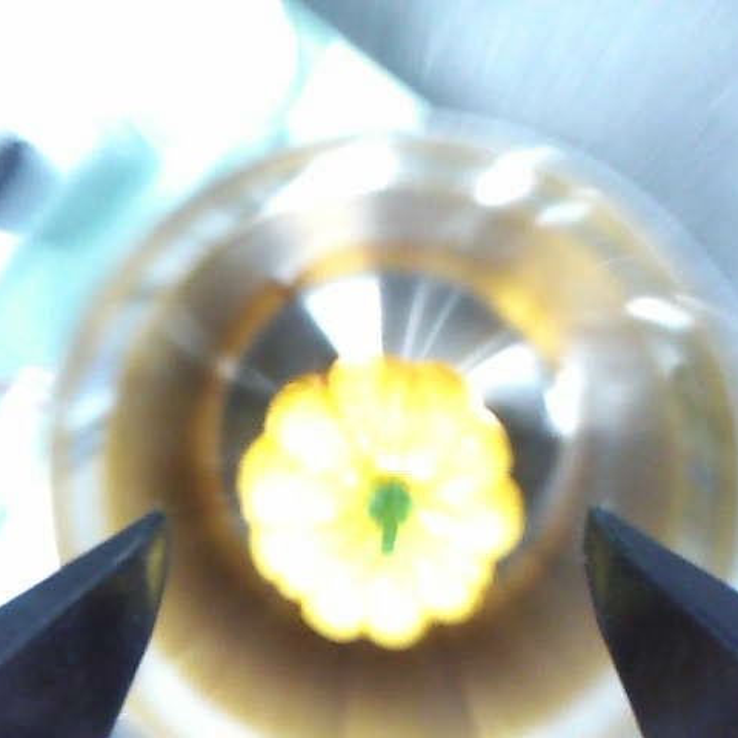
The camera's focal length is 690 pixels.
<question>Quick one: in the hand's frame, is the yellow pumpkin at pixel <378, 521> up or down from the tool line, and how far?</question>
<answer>3.1 cm down</answer>
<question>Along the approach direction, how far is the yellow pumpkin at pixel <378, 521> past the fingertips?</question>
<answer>4.9 cm</answer>
